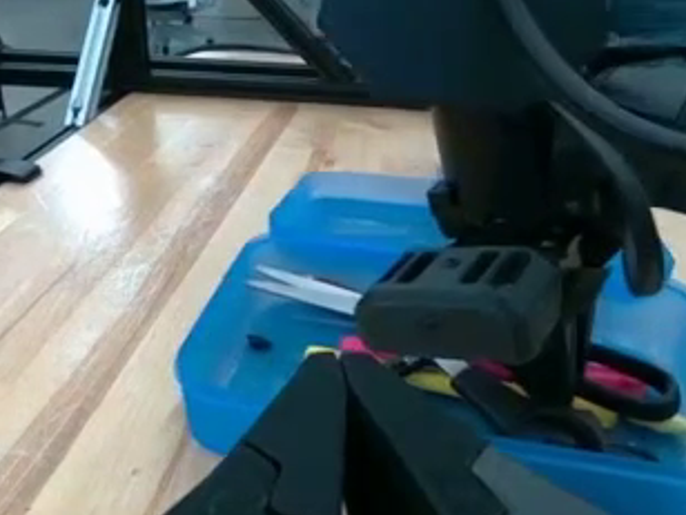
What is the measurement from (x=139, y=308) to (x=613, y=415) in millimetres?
238

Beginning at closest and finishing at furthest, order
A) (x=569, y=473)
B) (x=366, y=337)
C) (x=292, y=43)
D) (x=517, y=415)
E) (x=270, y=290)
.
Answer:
1. (x=366, y=337)
2. (x=569, y=473)
3. (x=517, y=415)
4. (x=270, y=290)
5. (x=292, y=43)

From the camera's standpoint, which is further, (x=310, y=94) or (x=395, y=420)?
(x=310, y=94)

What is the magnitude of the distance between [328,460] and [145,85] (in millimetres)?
710

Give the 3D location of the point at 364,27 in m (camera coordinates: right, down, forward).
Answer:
(0.004, -0.053, 0.168)

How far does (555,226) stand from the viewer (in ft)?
0.85

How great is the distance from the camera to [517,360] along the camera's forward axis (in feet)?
0.71

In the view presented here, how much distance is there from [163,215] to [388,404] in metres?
0.42

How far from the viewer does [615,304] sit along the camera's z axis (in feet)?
1.25

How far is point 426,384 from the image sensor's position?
323 mm

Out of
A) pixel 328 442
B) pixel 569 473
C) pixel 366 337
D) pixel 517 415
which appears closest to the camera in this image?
pixel 328 442

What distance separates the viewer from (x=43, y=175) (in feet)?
1.76

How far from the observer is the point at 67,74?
73.2 cm

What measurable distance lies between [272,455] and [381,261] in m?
0.34

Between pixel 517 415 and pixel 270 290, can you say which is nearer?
pixel 517 415

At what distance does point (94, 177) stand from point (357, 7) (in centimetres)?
41.7

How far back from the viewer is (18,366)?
0.34 meters

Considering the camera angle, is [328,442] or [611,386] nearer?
[328,442]

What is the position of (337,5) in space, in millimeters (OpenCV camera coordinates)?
(-2, -58, 168)

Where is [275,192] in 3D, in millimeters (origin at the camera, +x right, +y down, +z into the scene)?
(-50, -47, 522)

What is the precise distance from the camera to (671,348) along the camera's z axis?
14.04 inches

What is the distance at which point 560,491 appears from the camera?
65 mm

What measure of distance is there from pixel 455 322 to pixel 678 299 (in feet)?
0.65
